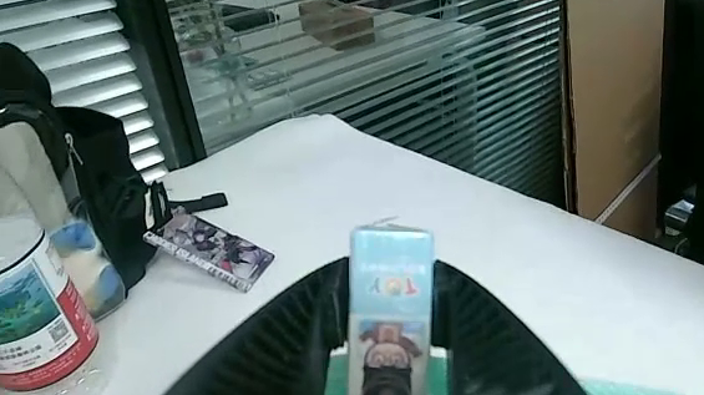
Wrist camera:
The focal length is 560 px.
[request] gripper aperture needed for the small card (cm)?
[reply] 3.7 cm
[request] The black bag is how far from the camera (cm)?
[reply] 41.0 cm
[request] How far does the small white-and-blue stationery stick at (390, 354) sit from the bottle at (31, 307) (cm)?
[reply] 28.9 cm
